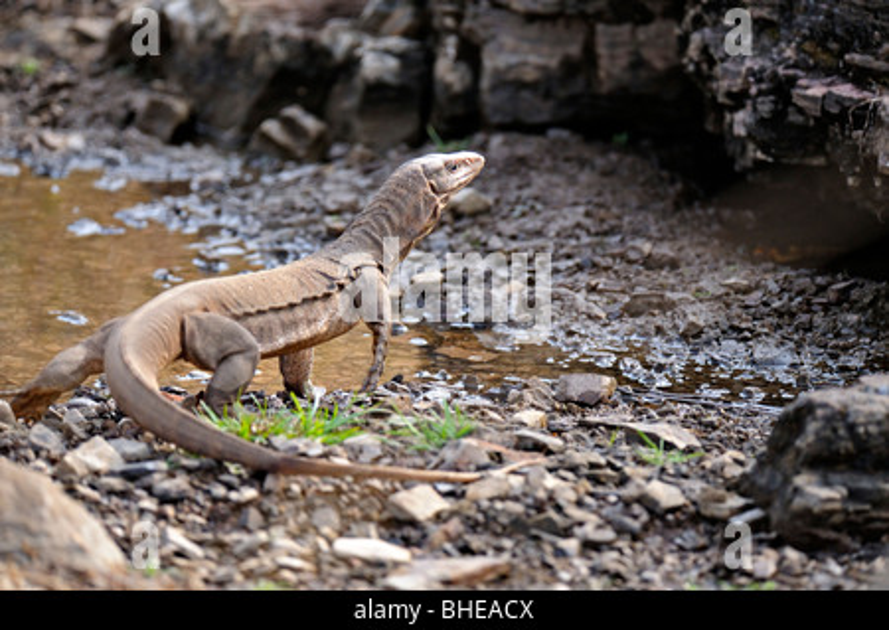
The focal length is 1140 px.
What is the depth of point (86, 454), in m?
4.941
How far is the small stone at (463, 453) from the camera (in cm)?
507.4
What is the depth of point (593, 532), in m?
4.605
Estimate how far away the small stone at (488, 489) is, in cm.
483.6
